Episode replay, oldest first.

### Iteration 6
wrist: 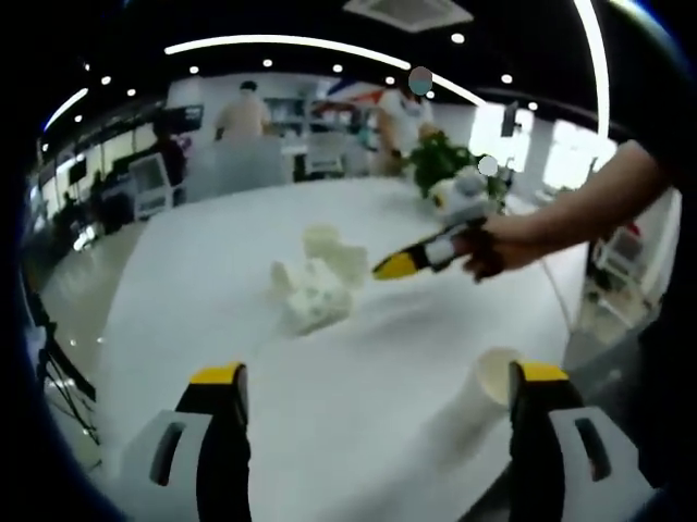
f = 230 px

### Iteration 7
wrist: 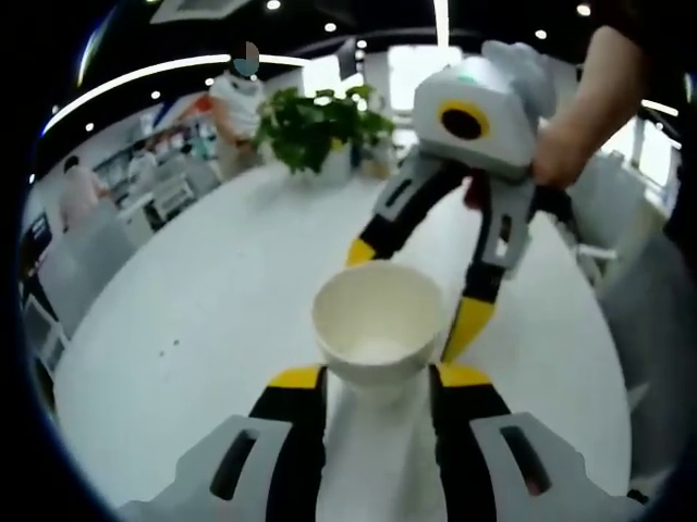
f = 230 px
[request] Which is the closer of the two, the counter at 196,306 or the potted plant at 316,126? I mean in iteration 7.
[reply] the counter
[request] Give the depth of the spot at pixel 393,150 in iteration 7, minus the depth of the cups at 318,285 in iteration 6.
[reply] 28.3 centimeters
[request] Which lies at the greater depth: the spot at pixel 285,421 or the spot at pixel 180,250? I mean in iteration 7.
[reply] the spot at pixel 180,250
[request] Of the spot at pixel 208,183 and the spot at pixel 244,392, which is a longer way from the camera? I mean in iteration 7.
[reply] the spot at pixel 208,183
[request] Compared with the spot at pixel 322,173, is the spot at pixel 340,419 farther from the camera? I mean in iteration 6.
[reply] no
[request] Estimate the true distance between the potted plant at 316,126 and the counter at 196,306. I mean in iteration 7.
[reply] 44.3 centimeters
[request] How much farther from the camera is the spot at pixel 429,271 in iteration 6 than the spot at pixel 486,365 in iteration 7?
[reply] 30.9 centimeters
